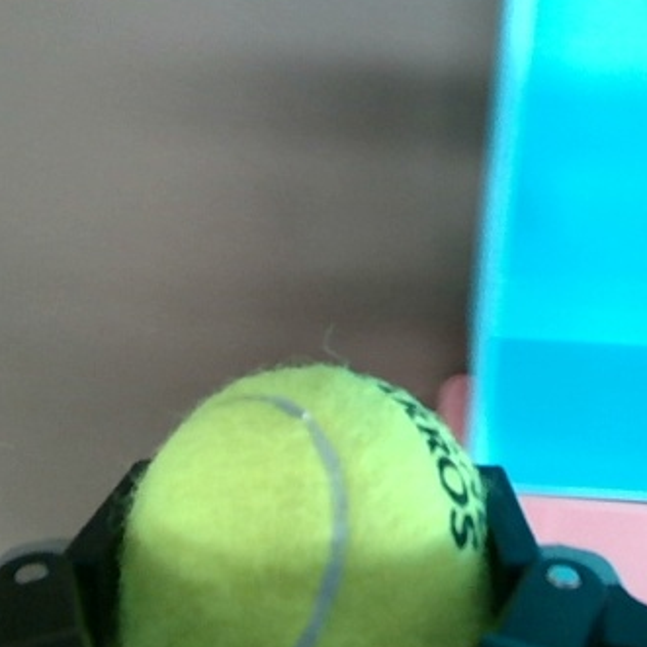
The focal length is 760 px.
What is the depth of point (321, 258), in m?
0.35
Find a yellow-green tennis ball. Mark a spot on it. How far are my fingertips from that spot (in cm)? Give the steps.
Where the fingertips would meet: at (324, 499), depth ≈ 16.4 cm
Yellow-green tennis ball: at (305, 542), depth ≈ 11.3 cm
Ahead = object depth - fingertip depth = 11.3 - 16.4 = -5.1 cm
Right of the fingertips ≈ 0.1 cm
Down from the fingertips ≈ -1.2 cm
Straight-line distance = sqrt(ahead^2 + right^2 + down^2) = sqrt((-5.1)^2 + 0.1^2 + (-1.2)^2) = 5.2 cm
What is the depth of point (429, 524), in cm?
11.8
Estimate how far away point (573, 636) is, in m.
0.10
